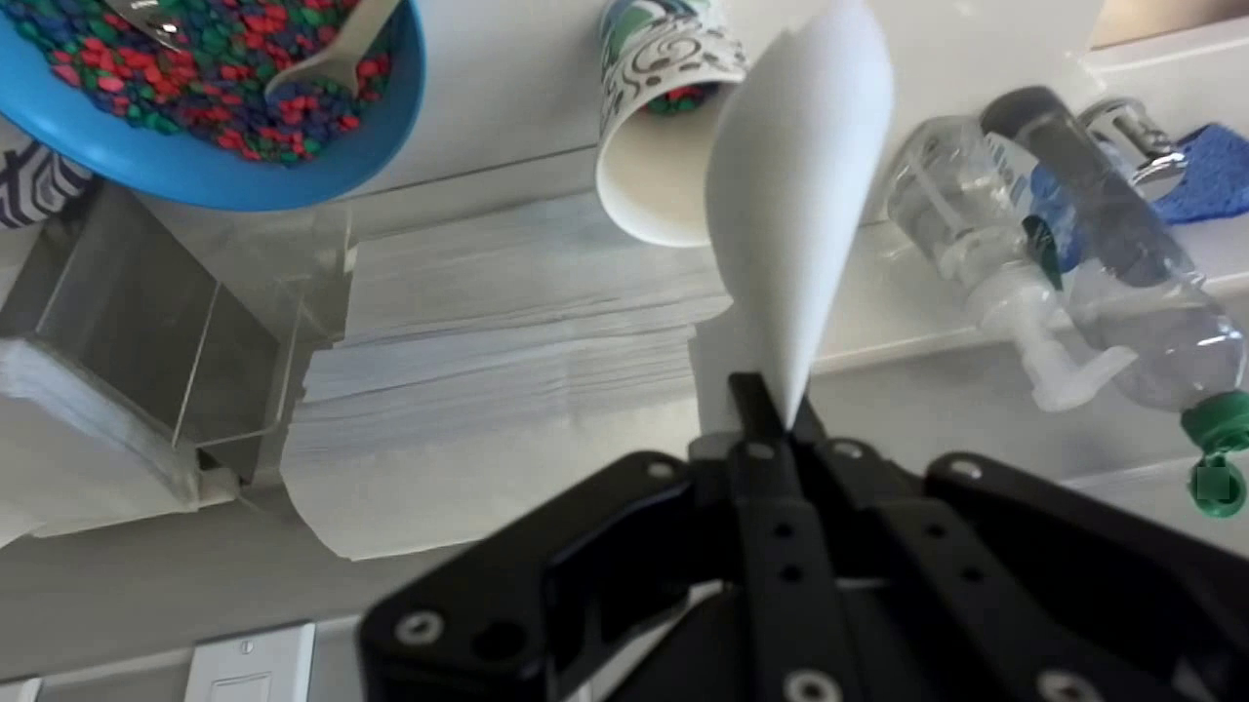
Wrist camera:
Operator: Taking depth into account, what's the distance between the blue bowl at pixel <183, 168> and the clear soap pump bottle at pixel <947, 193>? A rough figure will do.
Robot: Approximately 0.40 metres.
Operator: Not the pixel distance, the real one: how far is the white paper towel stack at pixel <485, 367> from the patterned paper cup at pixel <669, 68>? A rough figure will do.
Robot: Approximately 0.16 metres.
